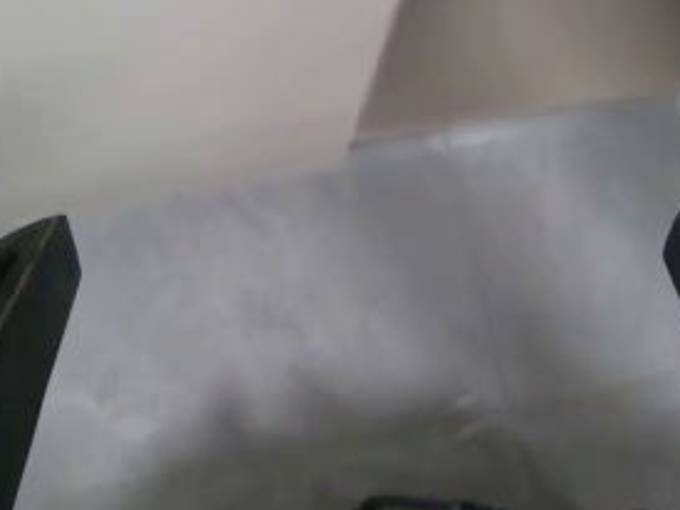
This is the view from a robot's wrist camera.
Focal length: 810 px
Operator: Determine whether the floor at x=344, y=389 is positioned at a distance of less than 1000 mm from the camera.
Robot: Yes.
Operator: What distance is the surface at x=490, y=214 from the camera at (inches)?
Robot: Approximately 28.7 in.
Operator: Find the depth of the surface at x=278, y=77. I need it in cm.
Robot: 43.0 cm.
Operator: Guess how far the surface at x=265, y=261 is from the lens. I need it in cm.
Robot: 68.4 cm, roughly.
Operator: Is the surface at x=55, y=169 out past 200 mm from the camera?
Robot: Yes.
